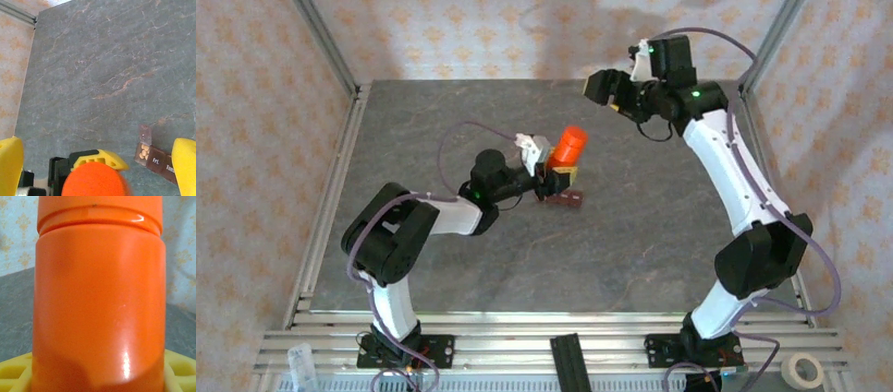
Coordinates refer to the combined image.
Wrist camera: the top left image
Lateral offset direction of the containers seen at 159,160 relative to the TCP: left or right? Right.
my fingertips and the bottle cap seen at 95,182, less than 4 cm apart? No.
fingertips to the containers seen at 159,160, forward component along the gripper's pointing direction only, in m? 0.173 m.
